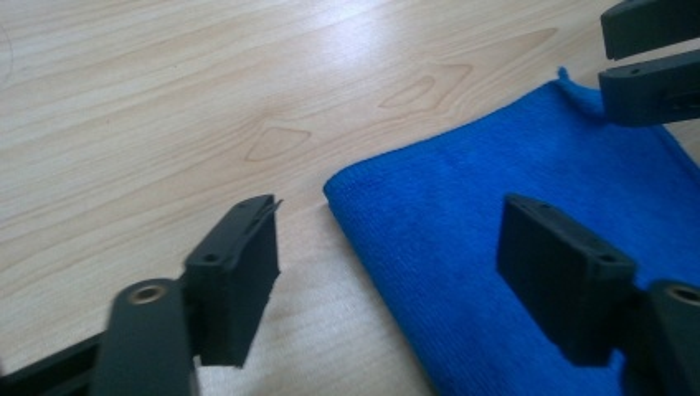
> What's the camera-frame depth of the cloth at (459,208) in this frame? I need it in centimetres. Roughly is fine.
14 centimetres
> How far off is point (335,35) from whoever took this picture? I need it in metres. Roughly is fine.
0.20 metres
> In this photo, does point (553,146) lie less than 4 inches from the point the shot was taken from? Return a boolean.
false
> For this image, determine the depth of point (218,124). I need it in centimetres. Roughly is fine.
16 centimetres
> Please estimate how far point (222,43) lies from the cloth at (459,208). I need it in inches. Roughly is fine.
6 inches
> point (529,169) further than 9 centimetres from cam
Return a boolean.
true
